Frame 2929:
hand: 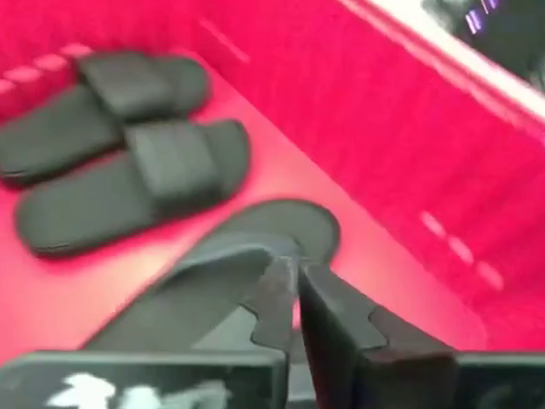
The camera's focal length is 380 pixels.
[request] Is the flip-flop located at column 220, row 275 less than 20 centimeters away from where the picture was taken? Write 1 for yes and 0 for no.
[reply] 0
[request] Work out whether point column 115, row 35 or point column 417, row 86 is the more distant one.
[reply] I think point column 115, row 35.
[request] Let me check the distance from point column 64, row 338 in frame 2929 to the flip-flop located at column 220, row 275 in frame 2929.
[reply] About 15.1 centimeters.
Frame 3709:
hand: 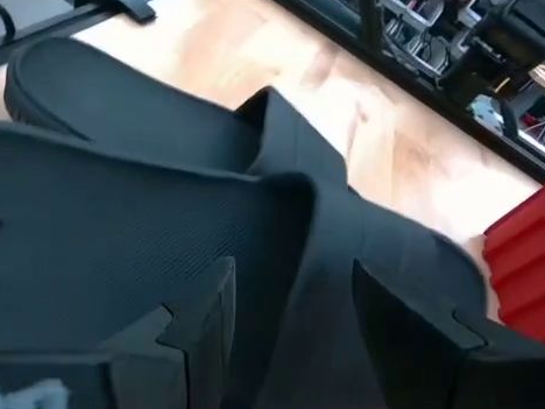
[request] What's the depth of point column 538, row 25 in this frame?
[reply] Somewhere near 43.4 centimeters.
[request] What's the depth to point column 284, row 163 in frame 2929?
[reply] Around 44.5 centimeters.
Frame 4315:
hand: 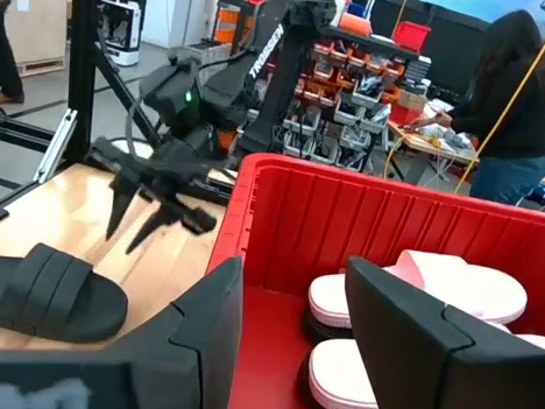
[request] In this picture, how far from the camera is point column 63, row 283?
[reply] It's roughly 39.3 centimeters from the lens.
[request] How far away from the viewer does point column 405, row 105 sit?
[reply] Roughly 248.3 centimeters.
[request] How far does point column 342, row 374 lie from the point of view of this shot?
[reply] Close to 37.4 centimeters.
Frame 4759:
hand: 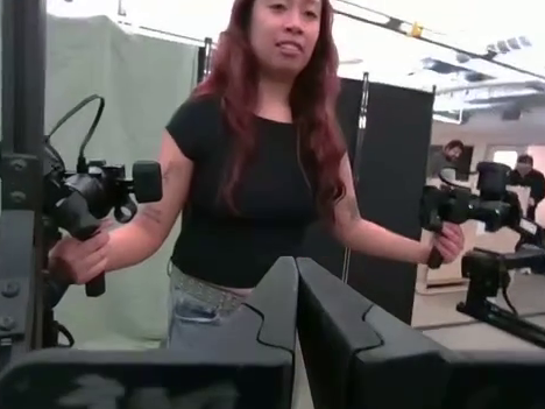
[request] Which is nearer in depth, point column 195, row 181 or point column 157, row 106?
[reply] Point column 195, row 181 sits closer.
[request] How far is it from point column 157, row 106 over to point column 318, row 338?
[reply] It's about 228.6 centimeters.
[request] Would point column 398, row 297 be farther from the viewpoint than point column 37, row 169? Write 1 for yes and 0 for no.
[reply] 1
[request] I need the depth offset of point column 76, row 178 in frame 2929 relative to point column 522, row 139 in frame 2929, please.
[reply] About 12.8 centimeters further away.
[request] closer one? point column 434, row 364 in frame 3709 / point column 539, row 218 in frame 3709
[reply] Looks like point column 434, row 364 in frame 3709.
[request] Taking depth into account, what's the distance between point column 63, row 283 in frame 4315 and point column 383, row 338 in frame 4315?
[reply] About 40.3 centimeters.
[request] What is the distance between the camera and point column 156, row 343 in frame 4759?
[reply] 221.9 centimeters, roughly.
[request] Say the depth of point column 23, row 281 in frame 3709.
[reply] Roughly 12.7 centimeters from the viewpoint.
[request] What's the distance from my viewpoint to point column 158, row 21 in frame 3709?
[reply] It's roughly 32.7 centimeters from the lens.
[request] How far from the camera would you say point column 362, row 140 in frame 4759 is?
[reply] Roughly 259.9 centimeters from the viewpoint.
